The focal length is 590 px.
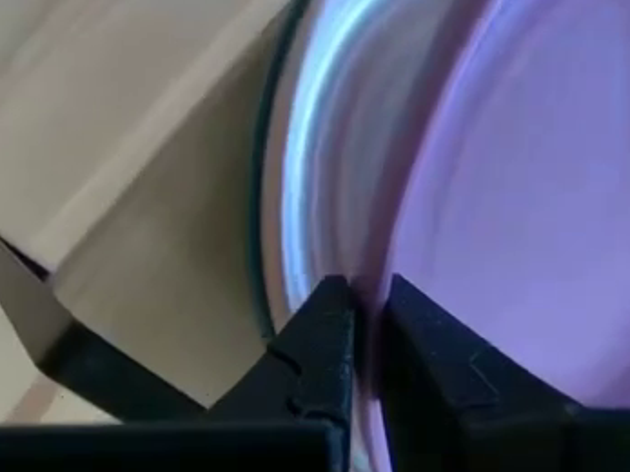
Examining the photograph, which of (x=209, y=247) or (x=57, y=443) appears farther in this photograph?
(x=209, y=247)

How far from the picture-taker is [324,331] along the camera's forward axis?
81 mm

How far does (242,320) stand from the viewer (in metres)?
0.156

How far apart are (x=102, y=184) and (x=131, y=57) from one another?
2.50 inches

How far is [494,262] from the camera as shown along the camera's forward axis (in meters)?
0.149

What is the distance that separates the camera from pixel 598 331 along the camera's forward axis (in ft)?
0.591

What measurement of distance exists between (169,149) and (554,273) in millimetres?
109

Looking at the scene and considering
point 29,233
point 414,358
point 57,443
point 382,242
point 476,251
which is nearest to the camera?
point 57,443

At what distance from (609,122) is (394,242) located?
3.63 inches

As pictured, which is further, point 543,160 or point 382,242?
point 543,160

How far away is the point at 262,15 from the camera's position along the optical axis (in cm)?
31.7

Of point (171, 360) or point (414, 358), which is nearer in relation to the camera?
point (414, 358)

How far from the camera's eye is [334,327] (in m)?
0.082

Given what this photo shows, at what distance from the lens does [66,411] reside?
0.945 feet

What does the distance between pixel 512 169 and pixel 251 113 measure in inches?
2.69

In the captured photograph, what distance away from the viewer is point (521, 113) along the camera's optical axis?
0.138 m

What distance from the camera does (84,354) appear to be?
4.39 inches

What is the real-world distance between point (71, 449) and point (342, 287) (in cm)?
6.6

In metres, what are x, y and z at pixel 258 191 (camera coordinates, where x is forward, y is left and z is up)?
(0.139, 0.013, 0.011)

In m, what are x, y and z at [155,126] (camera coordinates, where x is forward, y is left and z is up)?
(0.293, 0.081, 0.055)

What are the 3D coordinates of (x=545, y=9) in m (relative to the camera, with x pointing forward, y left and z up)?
(0.127, -0.051, 0.050)

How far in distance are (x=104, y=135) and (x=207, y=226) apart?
154mm

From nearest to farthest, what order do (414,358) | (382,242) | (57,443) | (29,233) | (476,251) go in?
(57,443) < (414,358) < (382,242) < (476,251) < (29,233)
